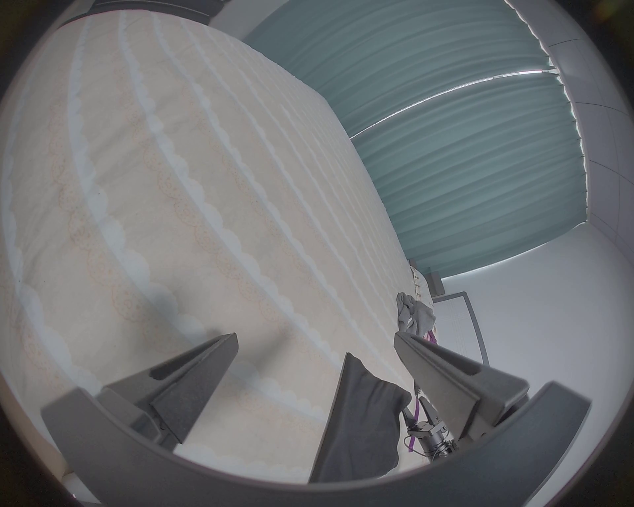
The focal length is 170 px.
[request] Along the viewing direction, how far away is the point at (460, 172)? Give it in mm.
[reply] 1083
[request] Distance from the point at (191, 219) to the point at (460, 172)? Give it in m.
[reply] 1.755
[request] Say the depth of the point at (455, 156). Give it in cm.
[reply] 103.9
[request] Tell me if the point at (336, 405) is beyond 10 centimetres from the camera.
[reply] yes
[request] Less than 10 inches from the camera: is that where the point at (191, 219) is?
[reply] yes
